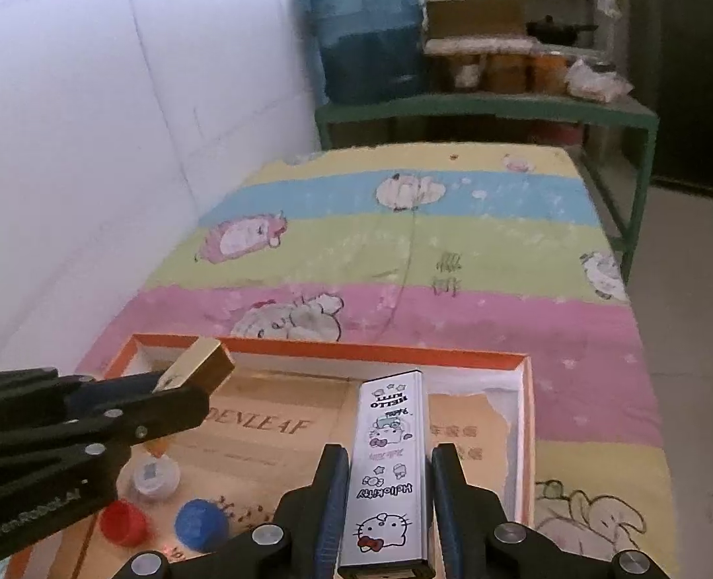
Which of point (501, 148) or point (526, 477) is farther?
point (501, 148)

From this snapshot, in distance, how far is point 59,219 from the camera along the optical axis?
1.096ft

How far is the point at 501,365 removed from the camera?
8.62 inches

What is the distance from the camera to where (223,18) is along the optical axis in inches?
21.76

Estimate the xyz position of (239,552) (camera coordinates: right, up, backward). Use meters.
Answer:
(-0.025, -0.051, -0.066)

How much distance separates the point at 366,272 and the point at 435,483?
0.882 ft

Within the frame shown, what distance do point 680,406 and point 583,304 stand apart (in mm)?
724

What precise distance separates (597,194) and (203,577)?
1.643 meters

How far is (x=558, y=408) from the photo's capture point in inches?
8.51

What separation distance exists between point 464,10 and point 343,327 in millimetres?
924

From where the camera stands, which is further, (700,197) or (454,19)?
(700,197)

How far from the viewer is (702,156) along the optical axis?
1.341 m

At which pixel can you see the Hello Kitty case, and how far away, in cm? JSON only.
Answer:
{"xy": [388, 470], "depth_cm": 10.9}

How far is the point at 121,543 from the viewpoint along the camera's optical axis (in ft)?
0.578

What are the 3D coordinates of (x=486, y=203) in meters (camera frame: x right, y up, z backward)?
(0.141, 0.099, -0.431)

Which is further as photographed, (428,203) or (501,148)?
(501,148)

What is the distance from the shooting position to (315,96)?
0.931 m

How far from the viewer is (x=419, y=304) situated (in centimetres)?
31.3
